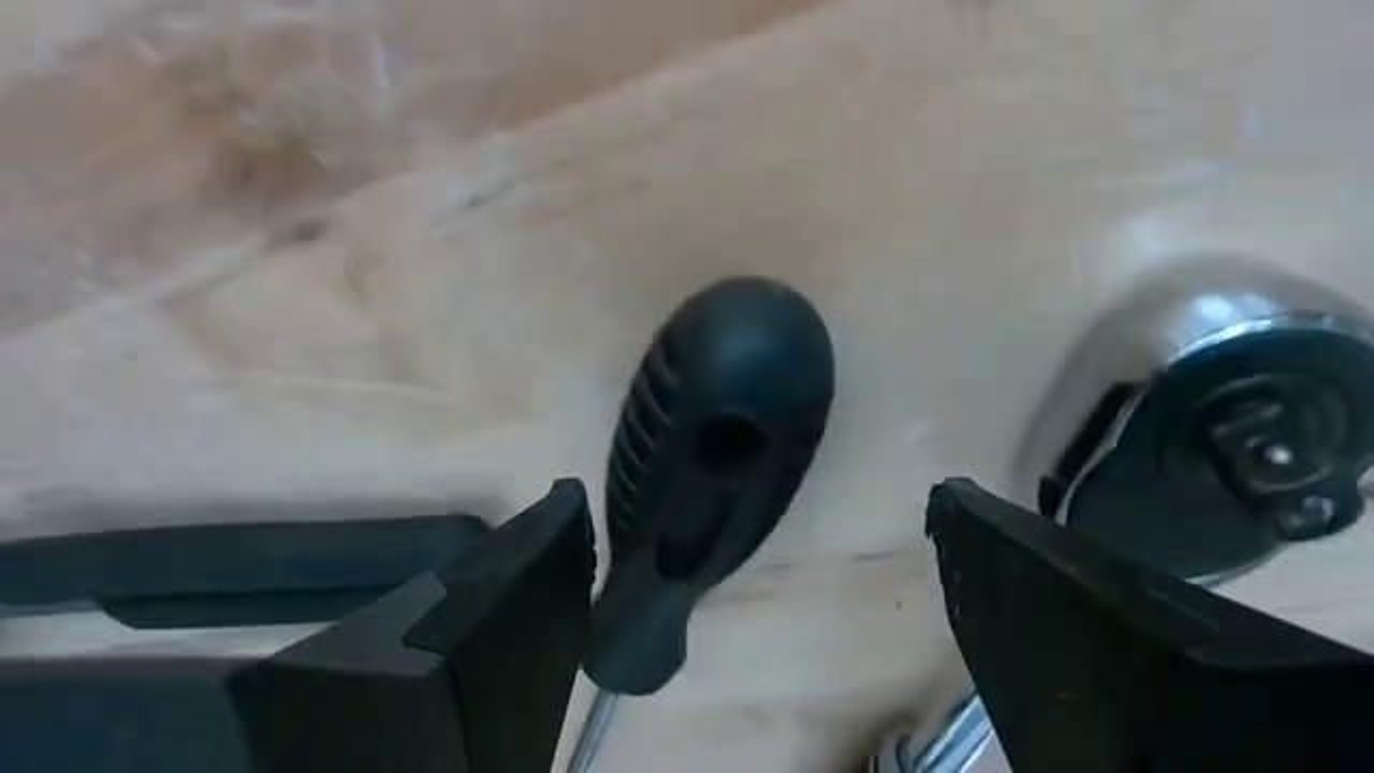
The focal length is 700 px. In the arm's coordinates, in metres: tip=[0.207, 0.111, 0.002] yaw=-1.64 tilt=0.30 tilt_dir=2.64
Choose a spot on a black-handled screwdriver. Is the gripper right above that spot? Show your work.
Black-handled screwdriver: pixel (733, 387)
Where the gripper would land: (767, 506)
Error right in the image: about -0.006 m
Error up in the image: about 0.023 m
Image right, in the arm's axes = (cos(yaw), sin(yaw)) = (cos(-1.64), sin(-1.64)) = (-0.069, -0.998)
Image up, in the arm's axes = (-sin(yaw), cos(yaw)) = (0.998, -0.069)
Move = error right * image right + error up * image up = -0.006 * (-0.069, -0.998) + 0.023 * (0.998, -0.069) = (0.023, 0.004) m
Target = tip + move = (0.207, 0.111) + (0.023, 0.004) = (0.230, 0.115) m
Distance to move = sqrt(0.023^2 + 0.004^2) = 0.023 m
Lined up (within 0.02 m)? 0.023 >= 0.02, so no
